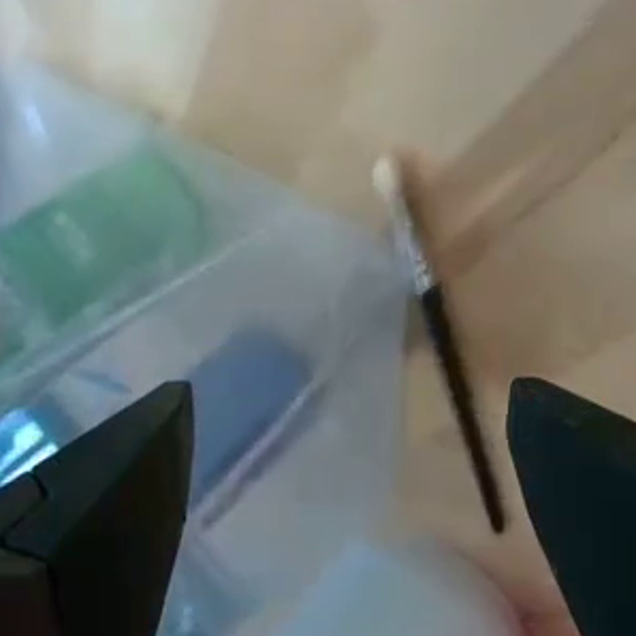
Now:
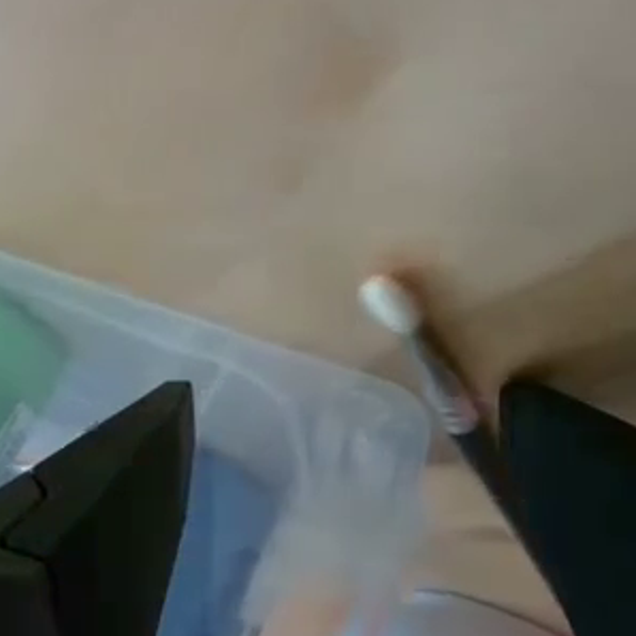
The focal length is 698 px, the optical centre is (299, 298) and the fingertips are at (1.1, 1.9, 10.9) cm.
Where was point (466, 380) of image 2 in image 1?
[430, 240]
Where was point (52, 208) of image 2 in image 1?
[226, 113]
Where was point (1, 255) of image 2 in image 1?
[185, 145]
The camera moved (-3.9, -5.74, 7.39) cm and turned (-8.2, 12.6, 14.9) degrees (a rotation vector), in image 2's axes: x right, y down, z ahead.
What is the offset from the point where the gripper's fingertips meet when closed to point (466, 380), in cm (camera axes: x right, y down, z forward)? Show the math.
Match in image 1: (430, 240)
Lens distortion: small
Corrected for the turn = (430, 240) rotated by (8.2, -12.6, -14.9) degrees = (245, 127)
Shift in y = 127 - 380 = -253 px
Pixels from centre = 127 - 298 = -171 px
Depth = (focal length · move down - pixels from centre · move ahead) / shift = (698 · (-5.74) - (-171) · 7.39) / (-253) = (-4006.52 - (-1263.69)) / (-253) = -2742.83 / (-253) = 10.8 cm
Right of the camera = (x - centre x) · depth / focal length = (466 - 299) · 10.8 / 698 = 2.6 cm
Down from the camera = (y - centre y) · depth / focal length = (380 - 298) · 10.8 / 698 = 1.3 cm
From the fingertips = (right, down, depth) - fingertips = (2.6, 1.3, 10.8) - (1.1, 1.9, 10.9) = (1.5, -0.6, -0.1) cm
If I closed now, would that point be between the fingertips? yes
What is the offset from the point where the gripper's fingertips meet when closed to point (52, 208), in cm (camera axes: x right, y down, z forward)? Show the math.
Match in image 1: (226, 113)
Lens distortion: small
Corrected for the turn = (226, 113) rotated by (8.2, -12.6, -14.9) degrees = (-7, 37)
Shift in y = 37 - 208 = -171 px
Pixels from centre = 37 - 298 = -261 px
Depth = (focal length · move down - pixels from centre · move ahead) / shift = (698 · (-5.74) - (-261) · 7.39) / (-171) = (-4006.52 - (-1928.79)) / (-171) = -2077.73 / (-171) = 12.2 cm
Right of the camera = (x - centre x) · depth / focal length = (52 - 299) · 12.2 / 698 = -4.3 cm
Down from the camera = (y - centre y) · depth / focal length = (208 - 298) · 12.2 / 698 = -1.6 cm
From the fingertips = (right, down, depth) - fingertips = (-4.3, -1.6, 12.2) - (1.1, 1.9, 10.9) = (-5.4, -3.5, 1.3) cm
If I closed now, would that point be between the fingertips? no
